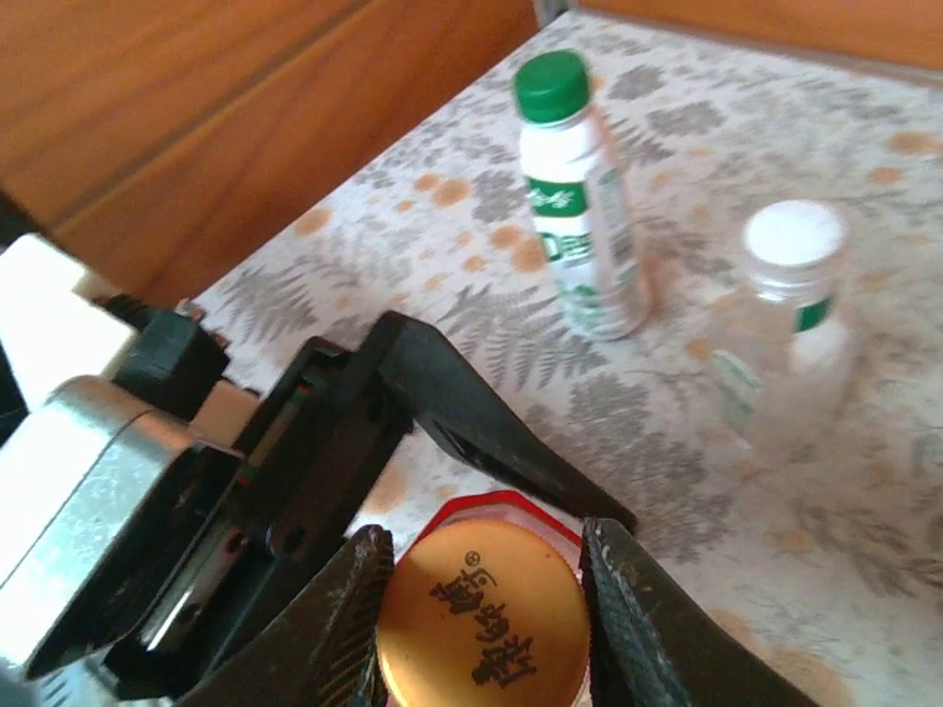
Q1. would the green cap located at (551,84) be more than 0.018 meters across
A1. Yes

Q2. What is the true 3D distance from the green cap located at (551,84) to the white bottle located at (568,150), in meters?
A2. 0.035 meters

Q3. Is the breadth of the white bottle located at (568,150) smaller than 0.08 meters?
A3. Yes

